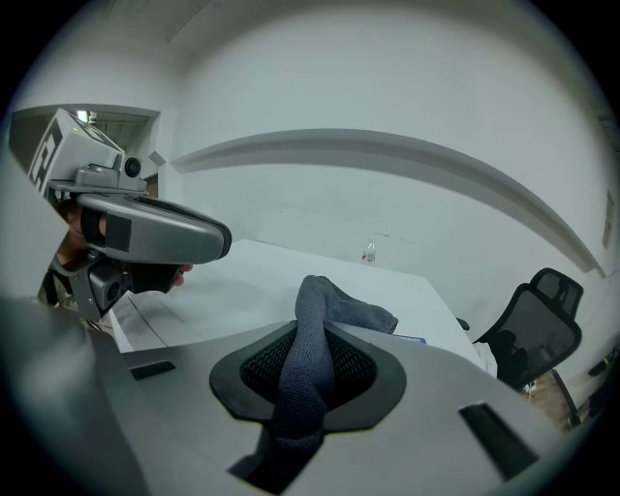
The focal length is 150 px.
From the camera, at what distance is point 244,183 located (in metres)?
1.055

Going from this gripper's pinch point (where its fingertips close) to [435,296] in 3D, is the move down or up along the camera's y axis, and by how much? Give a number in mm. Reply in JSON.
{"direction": "down", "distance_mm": 28}

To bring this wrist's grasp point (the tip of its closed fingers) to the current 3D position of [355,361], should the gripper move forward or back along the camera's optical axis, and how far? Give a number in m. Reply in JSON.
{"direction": "back", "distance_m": 0.038}

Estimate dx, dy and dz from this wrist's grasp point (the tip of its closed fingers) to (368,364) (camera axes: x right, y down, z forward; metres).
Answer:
(0.036, 0.004, -0.048)

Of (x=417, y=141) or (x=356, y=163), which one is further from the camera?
(x=356, y=163)

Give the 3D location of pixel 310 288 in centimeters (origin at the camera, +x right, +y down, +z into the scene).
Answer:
(0.0, 3.4, 12.7)

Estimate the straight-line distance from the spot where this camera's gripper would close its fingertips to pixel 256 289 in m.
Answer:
0.102

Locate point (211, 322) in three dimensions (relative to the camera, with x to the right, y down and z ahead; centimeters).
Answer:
(-9.9, 7.2, 12.2)

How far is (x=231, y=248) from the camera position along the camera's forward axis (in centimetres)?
29.1

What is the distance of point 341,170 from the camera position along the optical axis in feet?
2.572

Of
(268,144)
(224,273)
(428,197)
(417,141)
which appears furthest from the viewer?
(268,144)

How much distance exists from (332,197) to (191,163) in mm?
1719

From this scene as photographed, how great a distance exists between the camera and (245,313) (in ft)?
0.469

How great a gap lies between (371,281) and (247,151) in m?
1.259

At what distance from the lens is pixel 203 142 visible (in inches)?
36.62

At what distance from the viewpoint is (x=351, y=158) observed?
74.5cm

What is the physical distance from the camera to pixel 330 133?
0.653 metres

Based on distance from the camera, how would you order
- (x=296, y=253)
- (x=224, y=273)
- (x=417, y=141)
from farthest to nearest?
1. (x=417, y=141)
2. (x=296, y=253)
3. (x=224, y=273)

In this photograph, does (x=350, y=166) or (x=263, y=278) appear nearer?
(x=263, y=278)

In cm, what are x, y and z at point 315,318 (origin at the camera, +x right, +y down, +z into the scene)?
(0.4, 5.2, 10.4)

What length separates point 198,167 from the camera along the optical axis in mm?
1232

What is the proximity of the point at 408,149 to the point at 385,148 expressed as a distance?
12.8 centimetres

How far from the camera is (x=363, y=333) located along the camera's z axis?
8.7cm

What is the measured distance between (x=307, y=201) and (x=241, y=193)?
0.593 m

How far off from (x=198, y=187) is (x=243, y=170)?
75.3cm

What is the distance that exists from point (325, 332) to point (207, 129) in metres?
1.618

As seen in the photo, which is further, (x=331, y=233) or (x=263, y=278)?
(x=331, y=233)
